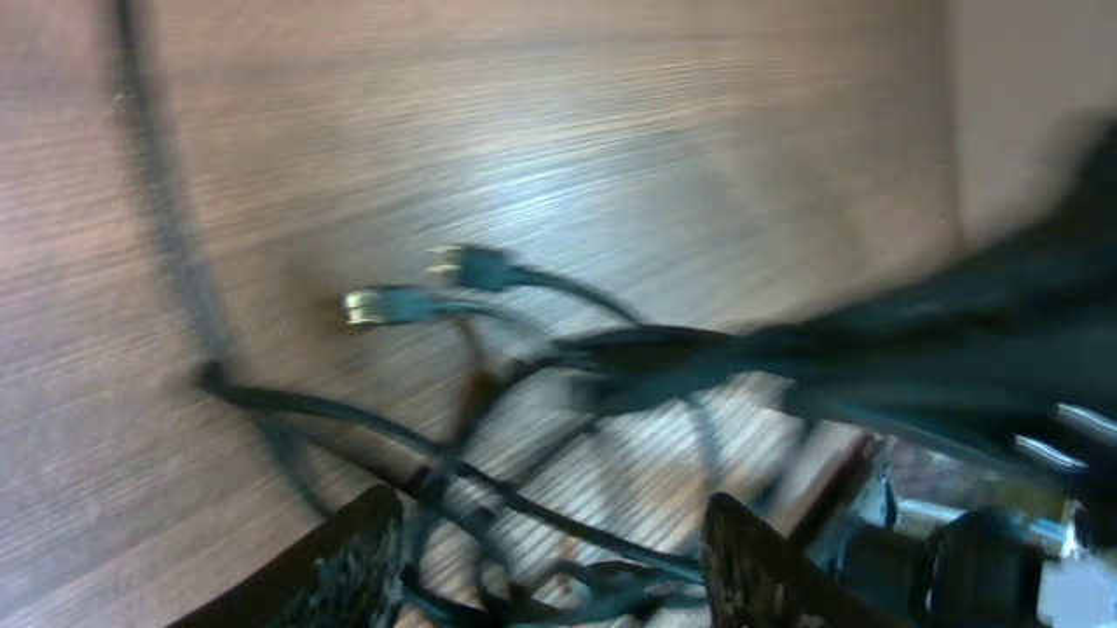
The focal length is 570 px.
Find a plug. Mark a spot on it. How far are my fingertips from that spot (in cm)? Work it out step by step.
Where the fingertips would meet: at (554, 515), depth ≈ 9.5 cm
Plug: at (475, 267), depth ≈ 25.9 cm
Ahead = object depth - fingertip depth = 25.9 - 9.5 = 16.4 cm
Right of the fingertips ≈ -3.7 cm
Down from the fingertips ≈ -5.5 cm
Distance = sqrt(ahead^2 + right^2 + down^2) = sqrt(16.4^2 + (-3.7)^2 + (-5.5)^2) = 17.7 cm
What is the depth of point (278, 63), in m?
0.201
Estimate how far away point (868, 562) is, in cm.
45.2
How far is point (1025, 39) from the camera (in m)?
0.676
